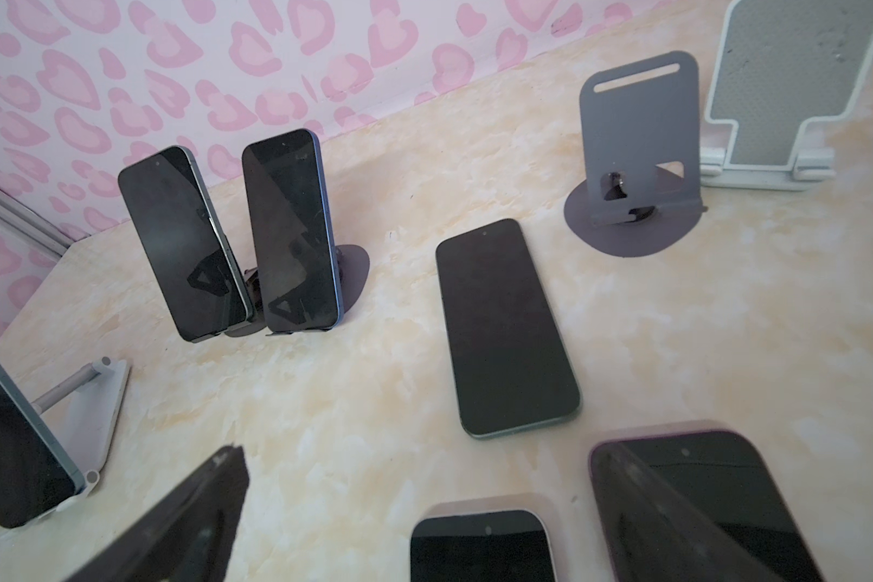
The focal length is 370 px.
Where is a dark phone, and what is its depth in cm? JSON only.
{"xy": [512, 368], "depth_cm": 22.4}
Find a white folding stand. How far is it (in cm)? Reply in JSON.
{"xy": [804, 29], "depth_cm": 19.7}
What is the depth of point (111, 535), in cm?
27.1
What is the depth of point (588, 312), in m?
0.23
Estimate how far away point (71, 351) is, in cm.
44.4
